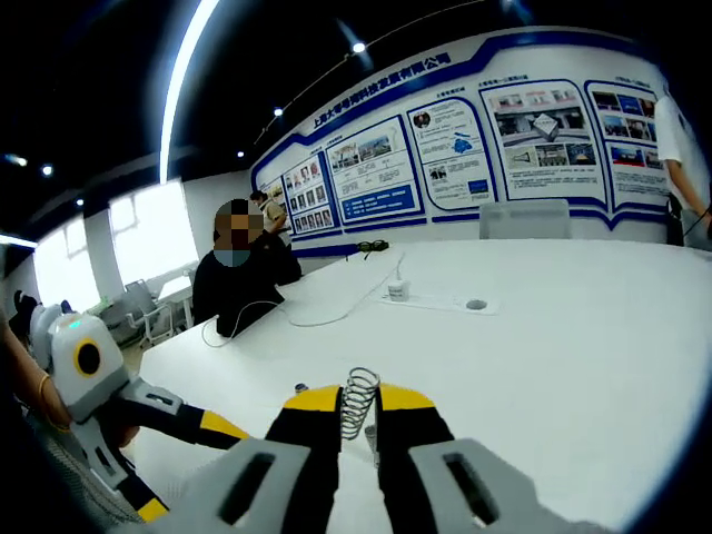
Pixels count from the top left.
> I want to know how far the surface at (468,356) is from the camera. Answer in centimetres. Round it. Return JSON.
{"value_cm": 28}
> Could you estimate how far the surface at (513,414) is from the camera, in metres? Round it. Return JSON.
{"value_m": 0.16}
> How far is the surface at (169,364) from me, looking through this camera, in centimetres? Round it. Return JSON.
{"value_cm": 39}
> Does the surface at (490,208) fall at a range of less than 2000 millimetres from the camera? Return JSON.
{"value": true}
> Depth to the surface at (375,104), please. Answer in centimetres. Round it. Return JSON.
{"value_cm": 206}
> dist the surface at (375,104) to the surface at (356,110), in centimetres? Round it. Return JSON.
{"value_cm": 28}
